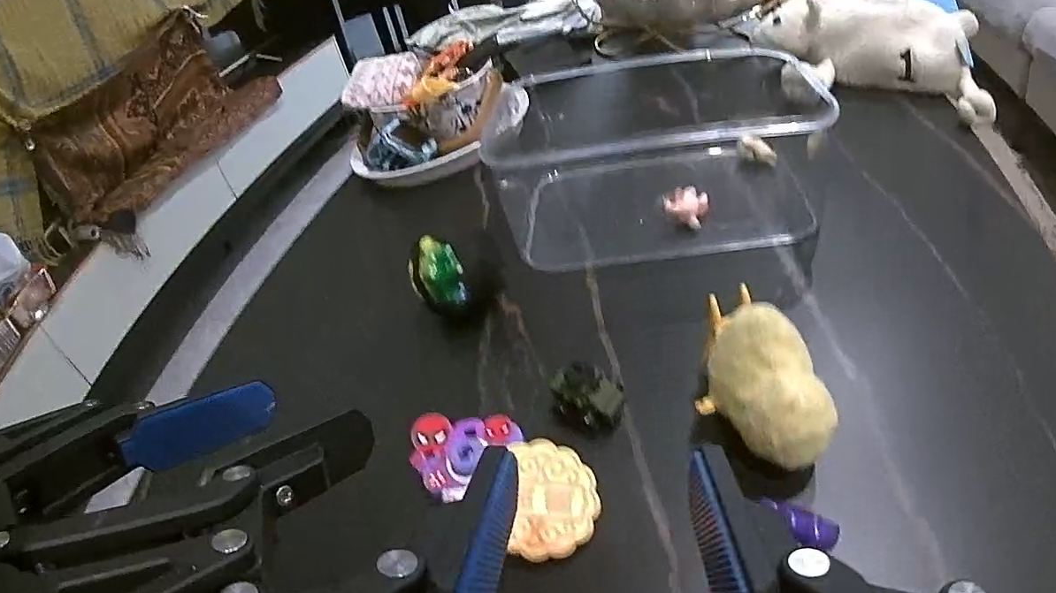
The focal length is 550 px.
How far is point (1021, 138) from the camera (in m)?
1.073
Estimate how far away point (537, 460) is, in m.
0.248
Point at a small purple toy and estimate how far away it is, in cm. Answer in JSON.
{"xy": [807, 521], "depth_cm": 19.6}
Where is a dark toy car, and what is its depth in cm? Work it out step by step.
Pixel: (586, 398)
Opposite edges: (550, 385), (623, 412)
Span in the image = sqrt((623 - 550)**2 + (412 - 385)**2) = 78 px
Physical span ~ 4.1 cm
Depth = focal length * physical span / span in the image = 550 * 4.1 / 78 = 28.9 cm
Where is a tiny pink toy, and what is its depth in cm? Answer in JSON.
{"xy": [686, 203], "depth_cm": 34.2}
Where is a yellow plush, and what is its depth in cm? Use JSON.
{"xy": [768, 398], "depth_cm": 22.6}
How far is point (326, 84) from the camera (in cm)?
150.7
